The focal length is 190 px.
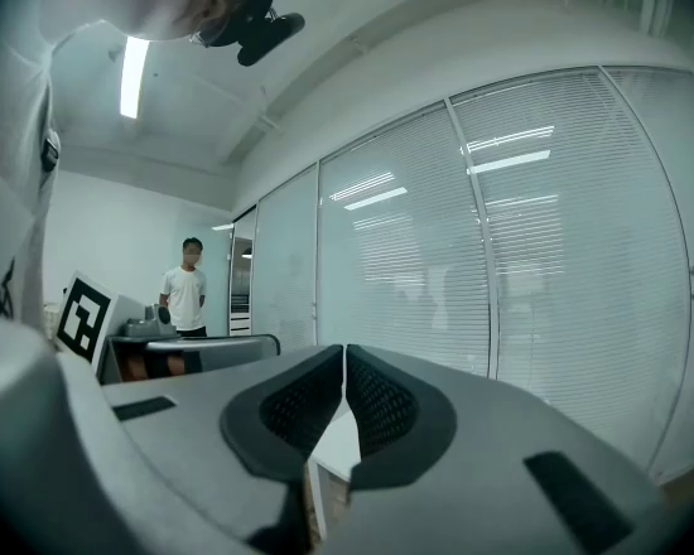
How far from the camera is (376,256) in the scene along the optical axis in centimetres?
109.6

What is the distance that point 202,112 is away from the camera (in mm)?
1723

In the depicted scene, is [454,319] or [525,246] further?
[454,319]

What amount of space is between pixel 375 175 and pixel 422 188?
0.349 m

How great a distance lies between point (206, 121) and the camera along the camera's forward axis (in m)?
1.887

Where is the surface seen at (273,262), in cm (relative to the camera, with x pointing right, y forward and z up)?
(-73.0, 181.7, 13.6)

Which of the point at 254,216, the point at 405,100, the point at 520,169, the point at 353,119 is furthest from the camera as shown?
the point at 254,216

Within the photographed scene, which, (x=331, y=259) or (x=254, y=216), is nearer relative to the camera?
(x=331, y=259)

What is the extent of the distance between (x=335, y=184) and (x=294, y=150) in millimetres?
874

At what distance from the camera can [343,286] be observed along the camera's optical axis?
48.91 inches

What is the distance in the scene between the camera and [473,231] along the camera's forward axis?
0.758 m

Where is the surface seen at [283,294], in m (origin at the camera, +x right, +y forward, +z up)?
(-0.570, 1.671, -0.158)

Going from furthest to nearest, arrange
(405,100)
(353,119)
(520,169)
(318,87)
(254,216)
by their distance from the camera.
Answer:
1. (254,216)
2. (318,87)
3. (353,119)
4. (405,100)
5. (520,169)

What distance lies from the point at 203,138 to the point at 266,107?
1.465 meters

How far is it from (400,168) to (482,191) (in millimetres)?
500

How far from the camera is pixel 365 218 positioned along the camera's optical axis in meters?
1.157

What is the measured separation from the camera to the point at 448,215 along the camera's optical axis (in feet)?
2.738

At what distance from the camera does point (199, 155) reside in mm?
2428

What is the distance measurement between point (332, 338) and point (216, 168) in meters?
3.454

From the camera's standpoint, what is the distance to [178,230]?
231.3 centimetres

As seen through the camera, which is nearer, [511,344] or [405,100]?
[511,344]

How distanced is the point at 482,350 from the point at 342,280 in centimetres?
87.5

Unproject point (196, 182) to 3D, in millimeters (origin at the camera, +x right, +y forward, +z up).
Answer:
(-2516, 2445, 1512)
